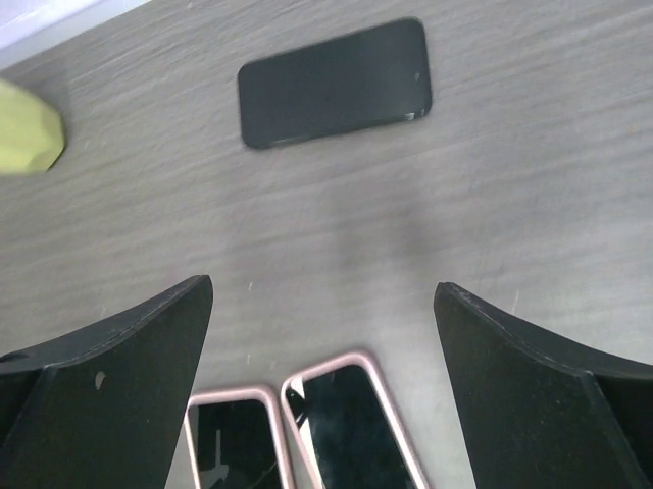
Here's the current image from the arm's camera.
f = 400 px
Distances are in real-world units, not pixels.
the point at x=364, y=158 to the point at x=542, y=18 dist	14.5 centimeters.
the point at x=541, y=339 to the point at x=413, y=173 dist	20.2 centimeters.
the point at x=332, y=336 to the point at x=115, y=380 dist	21.9 centimeters.
the point at x=332, y=336 observed depth	29.5 centimeters.
viewer distance to the point at x=115, y=380	8.5 centimeters.
range to the point at x=541, y=339	9.1 centimeters.
camera depth of the point at x=364, y=158	29.0 centimeters.
the point at x=413, y=173 depth (from camera)	27.9 centimeters.
